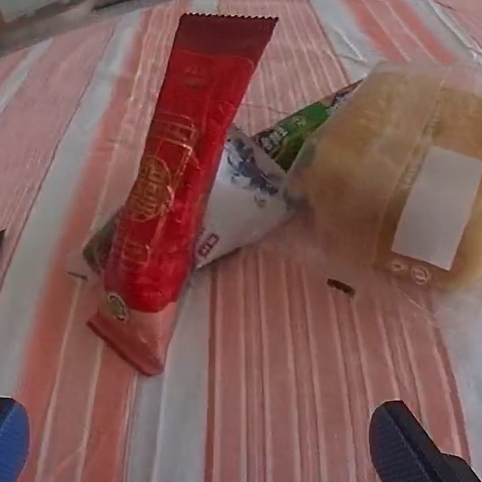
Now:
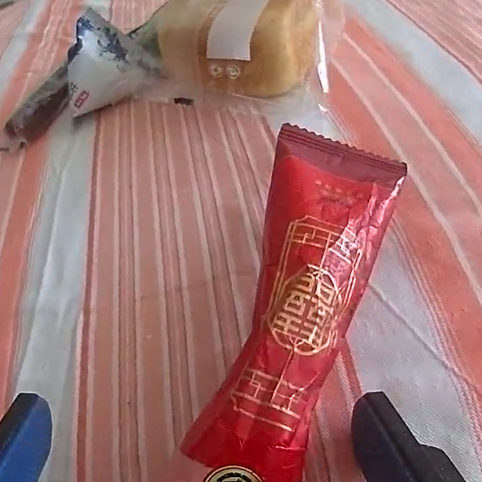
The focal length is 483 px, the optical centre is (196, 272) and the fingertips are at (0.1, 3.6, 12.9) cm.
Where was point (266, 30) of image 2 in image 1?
[475, 226]
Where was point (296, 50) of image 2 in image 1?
out of view
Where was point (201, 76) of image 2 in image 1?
[373, 262]
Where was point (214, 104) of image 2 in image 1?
[377, 297]
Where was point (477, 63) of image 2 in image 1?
out of view
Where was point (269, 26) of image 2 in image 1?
[479, 219]
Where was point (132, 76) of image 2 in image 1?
[269, 215]
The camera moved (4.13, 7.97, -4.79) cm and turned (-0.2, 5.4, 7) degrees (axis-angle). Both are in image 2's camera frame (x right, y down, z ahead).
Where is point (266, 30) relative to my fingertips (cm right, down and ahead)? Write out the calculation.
Match in image 1: (475, 226)
Lens distortion: too large to triangulate
Depth by eye ≈ 18.1 cm
Right of the camera ≈ 2.9 cm
Down from the camera ≈ -10.0 cm
Offset = (right, down, depth) − fingertips = (2.9, -10.0, 18.1) − (0.1, 3.6, 12.9) = (2.8, -13.6, 5.2) cm
Between the fingers? no
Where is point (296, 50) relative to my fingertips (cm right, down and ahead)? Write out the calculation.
Match in image 1: out of view, so can't triangulate
Depth by eye ≈ 18.7 cm
Right of the camera ≈ 4.3 cm
Down from the camera ≈ -9.5 cm
Offset = (right, down, depth) − fingertips = (4.3, -9.5, 18.7) − (0.1, 3.6, 12.9) = (4.2, -13.1, 5.8) cm
Between the fingers? no
